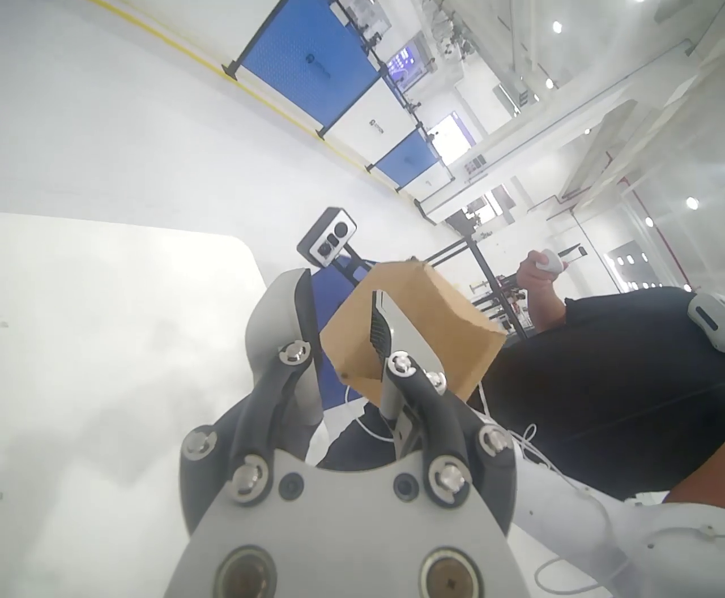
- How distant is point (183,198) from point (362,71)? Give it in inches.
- It's about 112.3 inches.
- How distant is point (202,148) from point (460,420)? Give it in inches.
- It's about 92.2 inches.
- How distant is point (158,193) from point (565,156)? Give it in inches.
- It's about 299.0 inches.
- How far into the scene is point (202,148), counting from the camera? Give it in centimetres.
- The camera is 184.5 centimetres from point (202,148).
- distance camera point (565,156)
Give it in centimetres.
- 567.2 centimetres or so.
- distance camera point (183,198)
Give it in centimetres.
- I'd estimate 153.4 centimetres.
